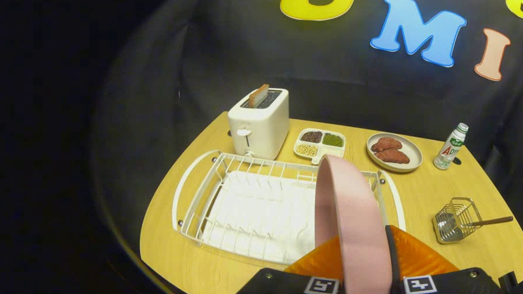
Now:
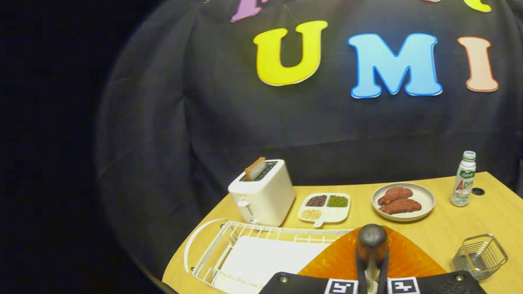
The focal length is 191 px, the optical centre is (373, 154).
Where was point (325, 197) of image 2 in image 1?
[320, 134]
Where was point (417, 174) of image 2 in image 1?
[408, 130]
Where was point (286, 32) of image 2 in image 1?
out of view
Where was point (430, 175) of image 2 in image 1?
[419, 134]
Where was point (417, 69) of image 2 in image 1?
[438, 40]
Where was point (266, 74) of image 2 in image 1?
[289, 7]
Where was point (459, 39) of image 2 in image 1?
[485, 29]
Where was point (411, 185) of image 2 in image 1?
[402, 139]
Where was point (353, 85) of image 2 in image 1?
[374, 36]
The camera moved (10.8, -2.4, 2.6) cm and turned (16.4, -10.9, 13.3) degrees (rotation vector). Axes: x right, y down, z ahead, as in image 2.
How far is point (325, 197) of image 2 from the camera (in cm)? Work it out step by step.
Same point in image 1: (320, 134)
Lens distortion: too large to triangulate
Depth by eye ≈ 61.3 cm
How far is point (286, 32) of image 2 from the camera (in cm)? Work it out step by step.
Same point in image 1: out of view, so can't triangulate
Depth by eye ≈ 55.8 cm
